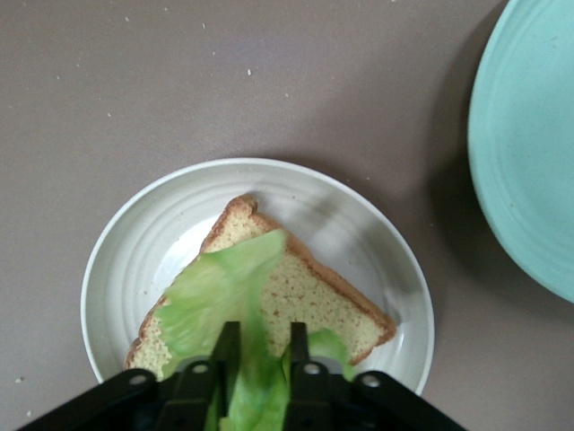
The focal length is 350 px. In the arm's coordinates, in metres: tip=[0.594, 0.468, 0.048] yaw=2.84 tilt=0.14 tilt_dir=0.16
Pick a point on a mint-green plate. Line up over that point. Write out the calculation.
Mint-green plate: at (521, 121)
Where the gripper would land: (266, 343)
Error right in the picture ≈ 0.126 m
Error up in the picture ≈ 0.103 m
Picture right, in the arm's axes = (cos(yaw), sin(yaw)) = (cos(2.84), sin(2.84)) = (-0.955, 0.297)
Picture up, in the arm's axes = (-sin(yaw), cos(yaw)) = (-0.297, -0.955)
Move = error right · picture right + error up · picture up = 0.126 · (-0.955, 0.297) + 0.103 · (-0.297, -0.955) = (-0.151, -0.061) m
New position = tip + move = (0.594, 0.468) + (-0.151, -0.061) = (0.443, 0.407) m
Distance to move = √((-0.151)² + (-0.061)²) = 0.163 m
Lined up already (within 0.02 m)? 0.163 ≥ 0.02, so no
